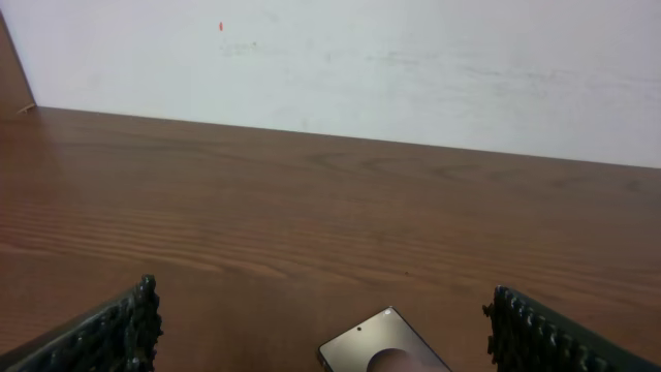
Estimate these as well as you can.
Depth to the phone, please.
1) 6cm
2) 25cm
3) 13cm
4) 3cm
2)
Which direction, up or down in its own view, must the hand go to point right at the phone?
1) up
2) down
2)
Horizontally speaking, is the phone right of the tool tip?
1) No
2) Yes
2)
